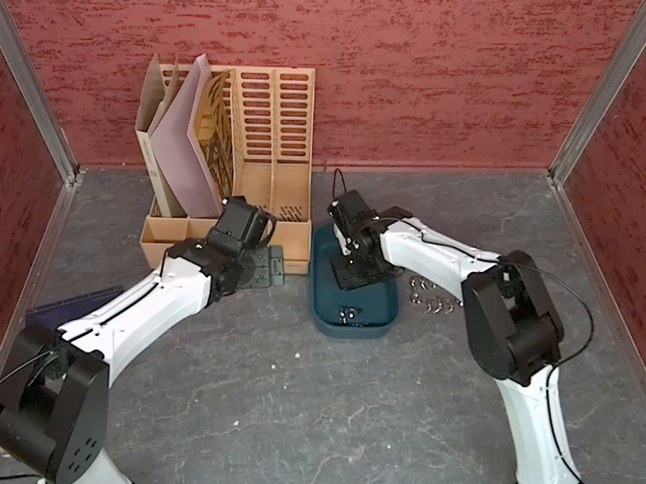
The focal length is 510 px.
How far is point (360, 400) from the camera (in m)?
0.891
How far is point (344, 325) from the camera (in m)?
0.964
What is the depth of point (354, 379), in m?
0.912
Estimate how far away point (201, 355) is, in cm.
93.8
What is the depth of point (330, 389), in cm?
89.9
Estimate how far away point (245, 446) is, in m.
0.836
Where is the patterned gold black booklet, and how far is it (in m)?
(215, 127), 1.033 m
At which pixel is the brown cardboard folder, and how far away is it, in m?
(156, 91), 0.985 m
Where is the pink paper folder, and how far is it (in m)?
(191, 180), 1.024 m
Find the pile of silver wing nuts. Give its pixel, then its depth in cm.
(344, 314), 97.9 cm
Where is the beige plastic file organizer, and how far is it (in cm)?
(254, 128), 117.8 cm
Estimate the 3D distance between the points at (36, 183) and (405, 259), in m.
0.843
